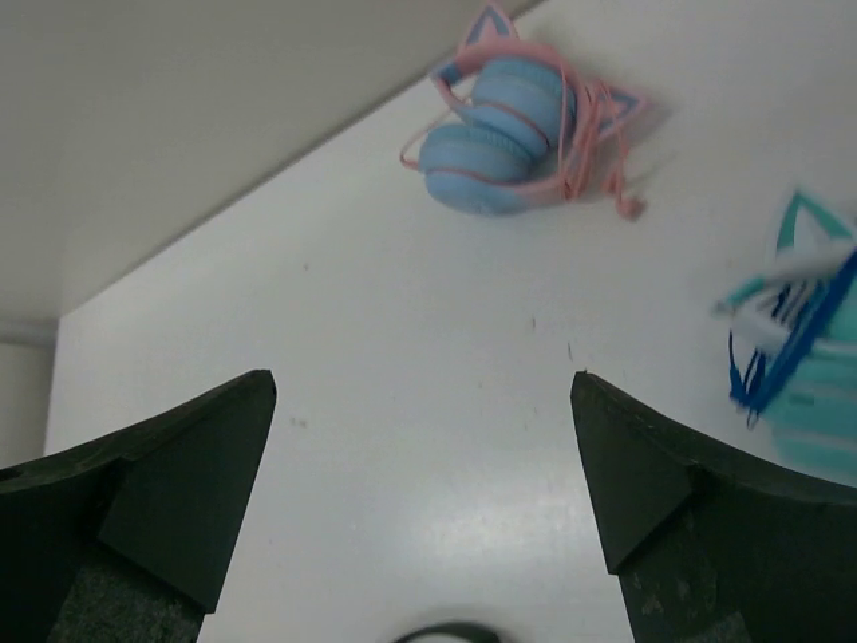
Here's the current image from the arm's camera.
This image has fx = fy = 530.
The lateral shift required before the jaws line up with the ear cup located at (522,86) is seven centimetres to the right.
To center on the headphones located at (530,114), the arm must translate right.
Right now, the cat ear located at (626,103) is thirty-three centimetres from the gripper tips.
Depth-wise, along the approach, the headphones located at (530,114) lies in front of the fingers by twenty-nine centimetres.
